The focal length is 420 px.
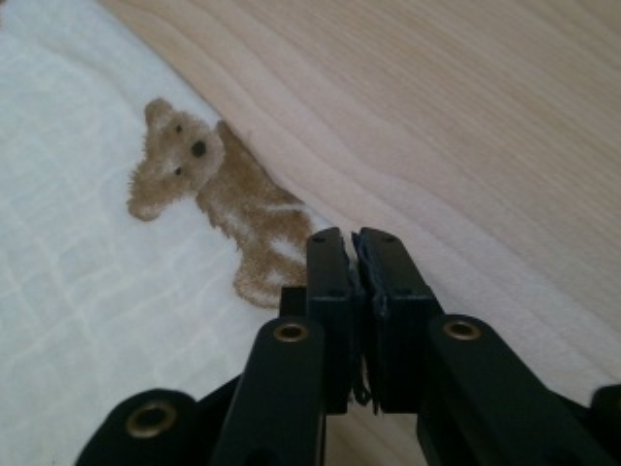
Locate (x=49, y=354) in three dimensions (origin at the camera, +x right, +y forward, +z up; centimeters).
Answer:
(-7.4, 11.9, -3.4)

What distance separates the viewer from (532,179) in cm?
13.0

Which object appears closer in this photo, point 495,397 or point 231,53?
point 495,397

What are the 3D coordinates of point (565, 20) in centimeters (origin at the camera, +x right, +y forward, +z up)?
(9.4, 15.4, 7.9)

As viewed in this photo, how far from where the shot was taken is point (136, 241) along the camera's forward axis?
131 millimetres

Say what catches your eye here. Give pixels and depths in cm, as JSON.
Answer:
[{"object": "cloth", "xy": [20, 243], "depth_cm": 13.4}]

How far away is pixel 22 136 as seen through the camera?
15.2cm

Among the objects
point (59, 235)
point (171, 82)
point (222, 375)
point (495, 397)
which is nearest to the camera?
point (495, 397)

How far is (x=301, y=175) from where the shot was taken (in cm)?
13.6

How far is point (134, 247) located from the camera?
0.13m

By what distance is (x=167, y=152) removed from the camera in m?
0.14

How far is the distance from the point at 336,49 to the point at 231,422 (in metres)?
0.14

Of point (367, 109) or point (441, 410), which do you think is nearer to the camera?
point (441, 410)

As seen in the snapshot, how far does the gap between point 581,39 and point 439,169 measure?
0.253 feet

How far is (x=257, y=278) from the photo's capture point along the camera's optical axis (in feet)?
0.41

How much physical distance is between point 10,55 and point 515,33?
19.6cm

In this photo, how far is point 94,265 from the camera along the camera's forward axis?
0.13 meters

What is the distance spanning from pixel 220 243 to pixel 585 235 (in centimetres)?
10.8
